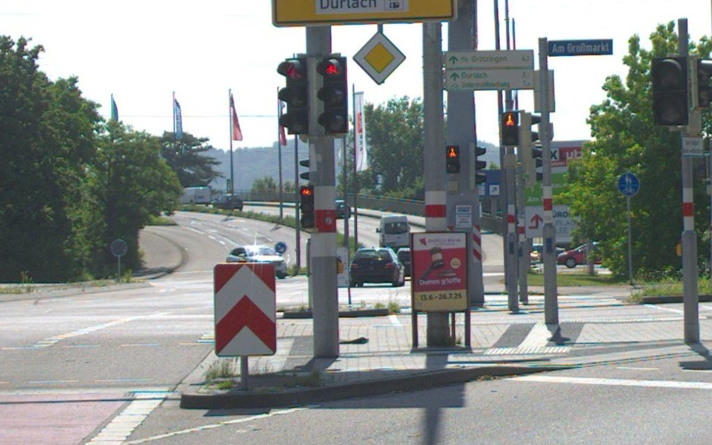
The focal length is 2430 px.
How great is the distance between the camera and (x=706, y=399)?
20.1 meters

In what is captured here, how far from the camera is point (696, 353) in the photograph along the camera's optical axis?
82.3 ft

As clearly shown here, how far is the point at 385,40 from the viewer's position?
2605 centimetres

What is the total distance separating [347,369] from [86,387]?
274cm

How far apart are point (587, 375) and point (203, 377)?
12.5ft

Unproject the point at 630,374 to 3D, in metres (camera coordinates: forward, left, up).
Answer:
(22.89, -2.59, -1.43)

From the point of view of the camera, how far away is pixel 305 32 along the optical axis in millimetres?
25915

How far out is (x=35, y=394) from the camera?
22.0 m

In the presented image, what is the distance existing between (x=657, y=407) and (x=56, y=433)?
15.8 feet

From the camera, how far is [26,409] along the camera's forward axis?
20.4 meters

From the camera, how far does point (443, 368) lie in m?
23.5

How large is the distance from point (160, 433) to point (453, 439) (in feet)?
7.49

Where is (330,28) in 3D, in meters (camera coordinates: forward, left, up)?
(25.70, 0.27, 2.03)

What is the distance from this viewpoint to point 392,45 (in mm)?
25658

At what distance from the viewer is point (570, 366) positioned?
78.0ft

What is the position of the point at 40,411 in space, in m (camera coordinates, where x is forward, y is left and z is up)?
(20.23, 2.60, -1.55)

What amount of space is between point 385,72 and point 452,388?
5.09 metres
